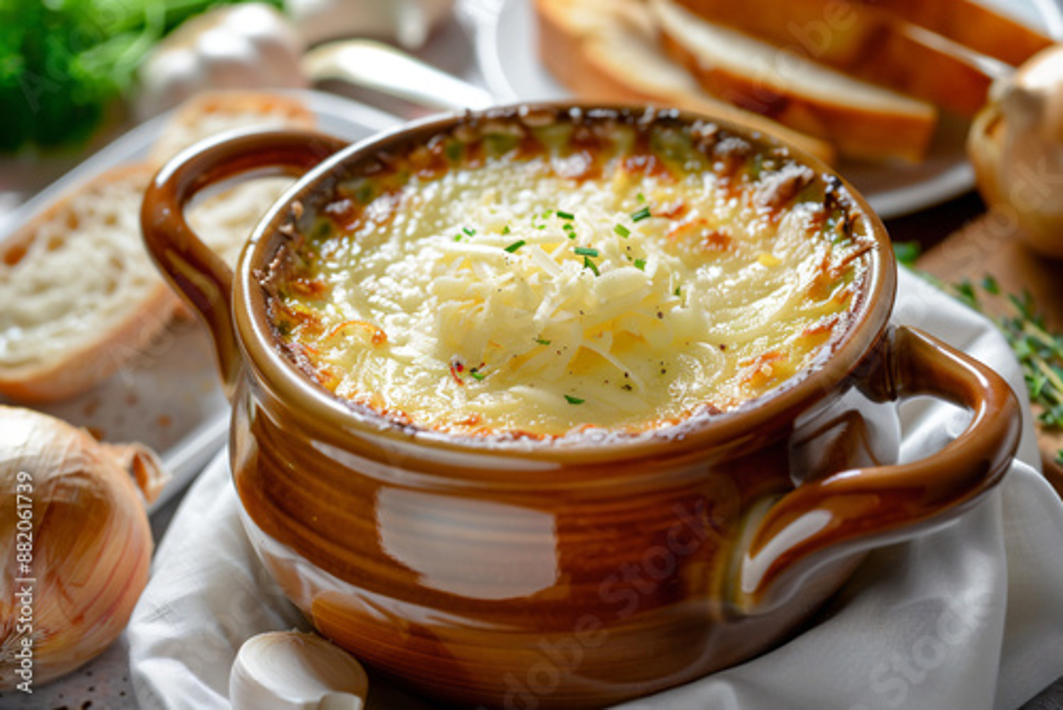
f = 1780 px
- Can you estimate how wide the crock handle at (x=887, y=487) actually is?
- 0.029 m
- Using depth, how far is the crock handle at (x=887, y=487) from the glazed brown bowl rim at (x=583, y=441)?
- 0.052 m
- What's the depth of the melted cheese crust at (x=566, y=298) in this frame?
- 0.333 m
